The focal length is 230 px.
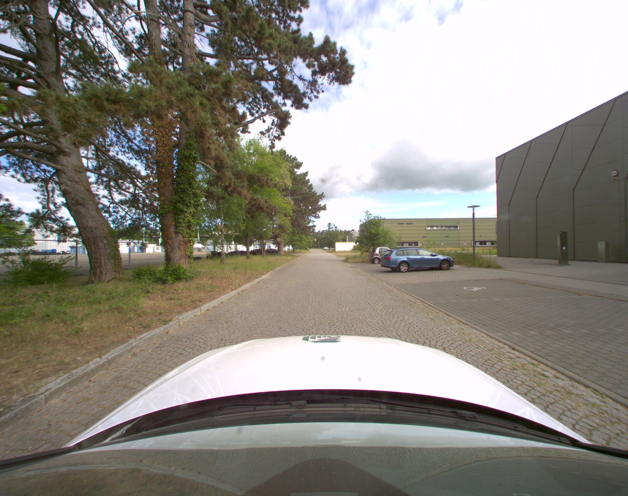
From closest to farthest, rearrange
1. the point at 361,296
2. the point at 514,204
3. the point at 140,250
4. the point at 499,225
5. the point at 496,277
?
the point at 361,296, the point at 496,277, the point at 140,250, the point at 514,204, the point at 499,225

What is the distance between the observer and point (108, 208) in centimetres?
1023

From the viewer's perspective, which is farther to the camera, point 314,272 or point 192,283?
point 314,272

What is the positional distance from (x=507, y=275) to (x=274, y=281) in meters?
10.9

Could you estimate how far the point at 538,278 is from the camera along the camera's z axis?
32.0ft

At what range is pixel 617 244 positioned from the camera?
557 inches

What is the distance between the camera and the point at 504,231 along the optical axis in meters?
22.7

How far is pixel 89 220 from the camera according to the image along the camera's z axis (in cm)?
769

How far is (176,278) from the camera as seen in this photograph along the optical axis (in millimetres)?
8280

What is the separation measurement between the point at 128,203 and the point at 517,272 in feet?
67.5

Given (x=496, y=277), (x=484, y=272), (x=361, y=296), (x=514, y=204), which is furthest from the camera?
(x=514, y=204)

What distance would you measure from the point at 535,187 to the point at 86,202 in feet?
93.0

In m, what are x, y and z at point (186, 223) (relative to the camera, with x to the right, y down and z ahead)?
(-4.93, -0.86, 8.80)

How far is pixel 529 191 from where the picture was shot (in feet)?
65.7

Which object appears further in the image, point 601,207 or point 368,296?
point 601,207

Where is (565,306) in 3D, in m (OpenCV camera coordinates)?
(6.21, 1.48, 5.92)

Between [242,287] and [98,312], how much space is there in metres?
4.62

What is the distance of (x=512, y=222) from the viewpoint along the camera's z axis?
2175cm

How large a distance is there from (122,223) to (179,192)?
22.8 ft

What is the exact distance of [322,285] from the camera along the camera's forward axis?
9225mm

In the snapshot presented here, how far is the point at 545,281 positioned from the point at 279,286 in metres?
10.4

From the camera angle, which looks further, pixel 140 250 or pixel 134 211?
pixel 140 250

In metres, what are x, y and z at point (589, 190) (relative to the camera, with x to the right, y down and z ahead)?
(18.02, -3.67, 15.59)
